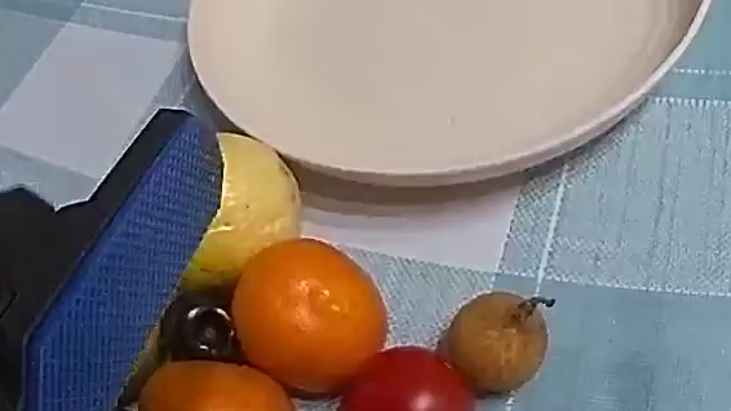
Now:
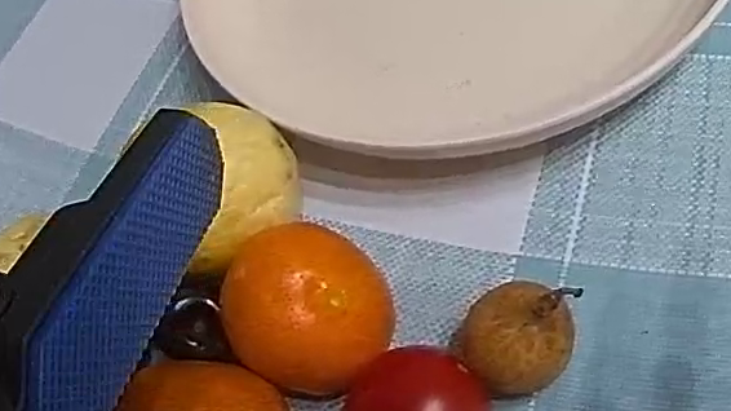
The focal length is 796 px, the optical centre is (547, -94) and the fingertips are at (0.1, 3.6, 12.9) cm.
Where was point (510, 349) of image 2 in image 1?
[491, 349]
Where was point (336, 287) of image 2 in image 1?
[337, 294]
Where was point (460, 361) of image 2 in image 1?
[447, 360]
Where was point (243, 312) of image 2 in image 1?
[253, 316]
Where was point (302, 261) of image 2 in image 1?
[307, 271]
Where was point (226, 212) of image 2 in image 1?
[235, 225]
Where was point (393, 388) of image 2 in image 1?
[387, 384]
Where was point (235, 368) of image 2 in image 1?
[243, 367]
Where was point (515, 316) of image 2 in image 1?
[496, 320]
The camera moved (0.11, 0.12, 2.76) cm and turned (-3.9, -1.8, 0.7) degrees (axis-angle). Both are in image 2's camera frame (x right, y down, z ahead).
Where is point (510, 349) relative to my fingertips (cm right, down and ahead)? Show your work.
Match in image 1: (491, 349)
Lens distortion: too large to triangulate
Depth ~ 15.0 cm
Right of the camera ~ -0.8 cm
Down from the camera ~ 9.4 cm
Offset = (right, down, depth) - fingertips = (-0.8, 9.4, 15.0) - (0.1, 3.6, 12.9) = (-0.9, 5.8, 2.1) cm
Is that point where the fingertips would close? no
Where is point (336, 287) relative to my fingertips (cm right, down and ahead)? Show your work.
Match in image 1: (337, 294)
Lens distortion: too large to triangulate
Depth ~ 15.7 cm
Right of the camera ~ -4.7 cm
Down from the camera ~ 8.4 cm
Offset = (right, down, depth) - fingertips = (-4.7, 8.4, 15.7) - (0.1, 3.6, 12.9) = (-4.8, 4.8, 2.8) cm
Is that point where the fingertips would close? no
